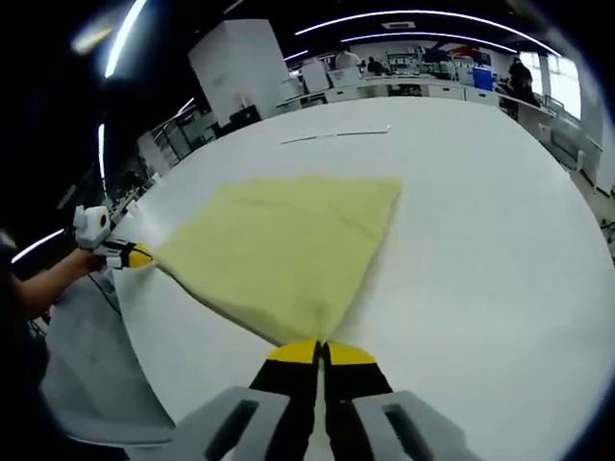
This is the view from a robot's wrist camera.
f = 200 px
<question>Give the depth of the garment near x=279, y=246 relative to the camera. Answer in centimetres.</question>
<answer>Approximately 19.8 centimetres</answer>
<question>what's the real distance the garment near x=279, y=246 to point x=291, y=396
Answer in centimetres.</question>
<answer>Approximately 15.0 centimetres</answer>
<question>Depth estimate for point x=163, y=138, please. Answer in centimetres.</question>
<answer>Approximately 406.7 centimetres</answer>
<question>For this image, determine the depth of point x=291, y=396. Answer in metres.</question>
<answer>Approximately 0.063 metres</answer>
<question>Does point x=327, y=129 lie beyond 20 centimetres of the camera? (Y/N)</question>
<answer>Y</answer>
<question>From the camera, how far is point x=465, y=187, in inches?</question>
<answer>Approximately 7.6 inches</answer>
